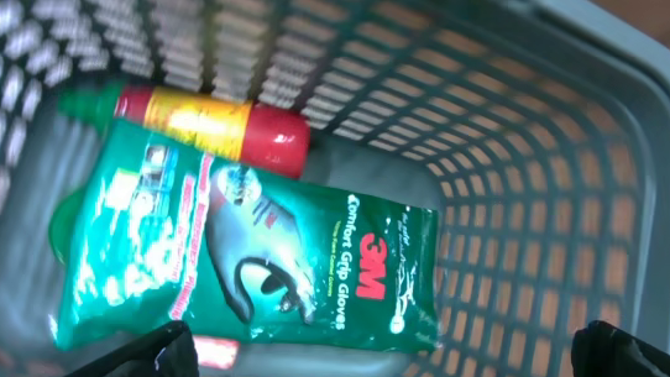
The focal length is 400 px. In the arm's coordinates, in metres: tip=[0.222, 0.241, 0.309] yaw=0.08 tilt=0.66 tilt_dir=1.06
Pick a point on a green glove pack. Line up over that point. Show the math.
Green glove pack: pixel (200, 241)
Where the gripper would land: (264, 263)
Error right in the picture ≈ -0.048 m
Error up in the picture ≈ 0.018 m
Picture right, in the arm's axes = (cos(yaw), sin(yaw)) = (cos(0.08), sin(0.08)) = (0.997, 0.080)
Picture up, in the arm's axes = (-sin(yaw), cos(yaw)) = (-0.080, 0.997)
Move = error right · picture right + error up · picture up = -0.048 · (0.997, 0.080) + 0.018 · (-0.080, 0.997) = (-0.049, 0.014) m
Goal = tip + move = (0.222, 0.241) + (-0.049, 0.014) = (0.173, 0.255) m
Length of the move = √((-0.049)² + 0.014²) = 0.051 m
Lined up before the move (within 0.02 m)? 0.051 ≥ 0.02, so no
